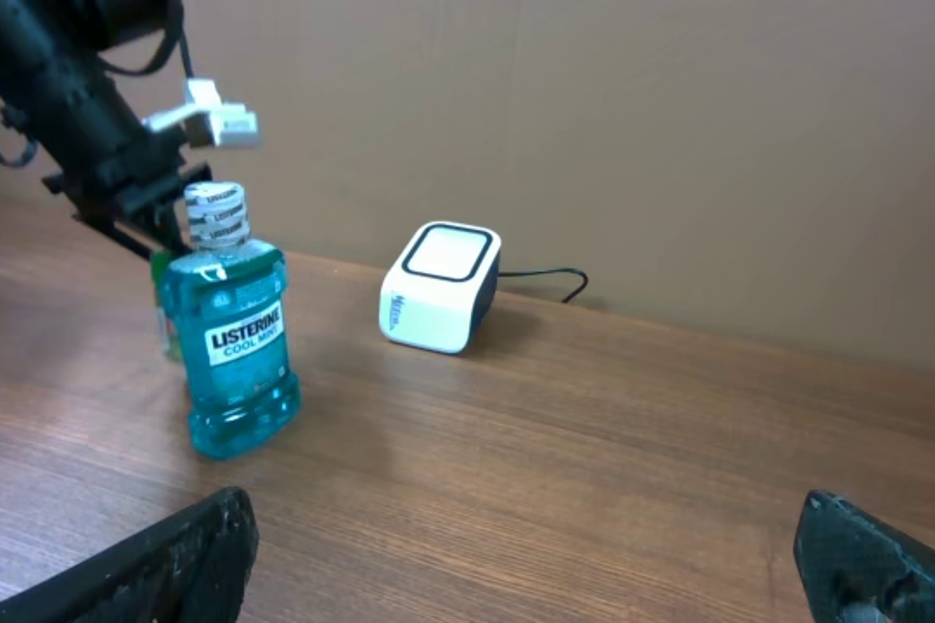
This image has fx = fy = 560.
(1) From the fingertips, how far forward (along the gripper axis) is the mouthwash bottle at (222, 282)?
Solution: 22.8 centimetres.
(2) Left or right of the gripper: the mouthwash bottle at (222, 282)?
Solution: Left.
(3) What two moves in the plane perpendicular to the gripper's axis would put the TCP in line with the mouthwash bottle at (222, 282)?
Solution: 17.7 centimetres to the left and 4.9 centimetres down.
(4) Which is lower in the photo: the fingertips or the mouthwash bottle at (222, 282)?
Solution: The fingertips.
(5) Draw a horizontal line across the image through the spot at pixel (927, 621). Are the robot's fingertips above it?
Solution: Yes.
